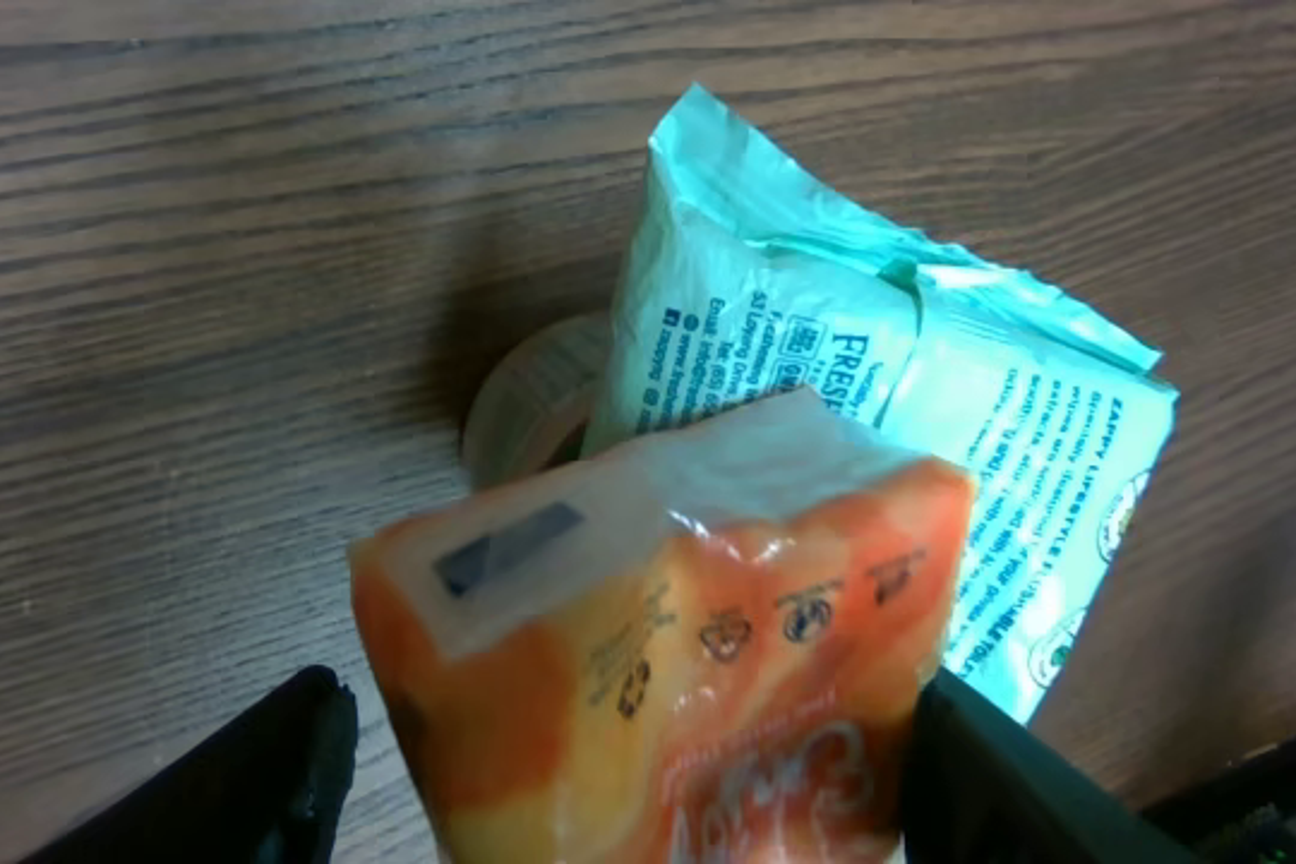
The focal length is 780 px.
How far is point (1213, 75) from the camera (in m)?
0.223
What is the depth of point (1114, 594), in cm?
28.8
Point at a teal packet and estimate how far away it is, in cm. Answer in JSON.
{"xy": [783, 296], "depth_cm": 8.1}
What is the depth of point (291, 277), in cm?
16.4
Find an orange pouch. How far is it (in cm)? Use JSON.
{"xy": [656, 622], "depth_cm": 5.9}
